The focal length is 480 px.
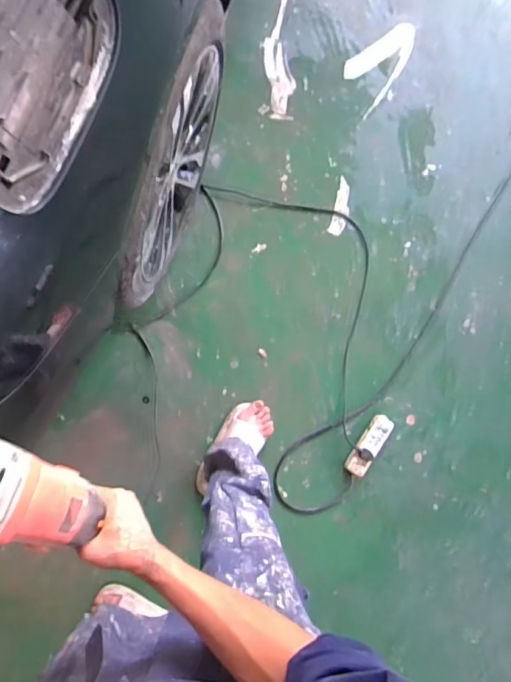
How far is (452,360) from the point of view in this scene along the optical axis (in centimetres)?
138.2

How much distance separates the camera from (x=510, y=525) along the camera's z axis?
1.322m

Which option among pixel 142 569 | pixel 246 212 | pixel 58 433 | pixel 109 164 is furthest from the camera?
pixel 246 212

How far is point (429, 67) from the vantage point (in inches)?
57.30

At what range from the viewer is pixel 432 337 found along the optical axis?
1.381 m

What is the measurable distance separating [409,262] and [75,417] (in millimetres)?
1022

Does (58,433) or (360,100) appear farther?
(360,100)

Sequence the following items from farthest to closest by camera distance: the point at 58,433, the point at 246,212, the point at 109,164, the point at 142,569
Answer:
the point at 246,212
the point at 58,433
the point at 109,164
the point at 142,569

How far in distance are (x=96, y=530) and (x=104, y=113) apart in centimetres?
58.6

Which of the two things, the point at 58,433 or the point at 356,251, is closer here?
the point at 58,433

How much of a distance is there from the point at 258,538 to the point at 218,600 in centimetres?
24.3

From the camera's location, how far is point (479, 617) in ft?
4.268

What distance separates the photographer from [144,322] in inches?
50.87

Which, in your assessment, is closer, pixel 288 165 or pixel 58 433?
pixel 58 433

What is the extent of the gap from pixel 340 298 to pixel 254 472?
1.895 ft

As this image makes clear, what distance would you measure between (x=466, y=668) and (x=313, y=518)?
0.554 meters

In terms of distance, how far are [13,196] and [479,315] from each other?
4.142ft

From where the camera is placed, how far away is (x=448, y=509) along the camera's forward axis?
1314mm

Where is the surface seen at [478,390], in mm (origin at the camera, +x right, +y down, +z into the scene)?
(586, 136, 1337)

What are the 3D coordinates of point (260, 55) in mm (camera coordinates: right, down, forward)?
(7, -812, 1422)

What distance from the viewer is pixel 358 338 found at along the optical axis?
4.452 feet

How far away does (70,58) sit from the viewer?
494 millimetres

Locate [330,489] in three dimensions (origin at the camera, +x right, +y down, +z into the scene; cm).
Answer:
(19.5, 40.0, 128.4)
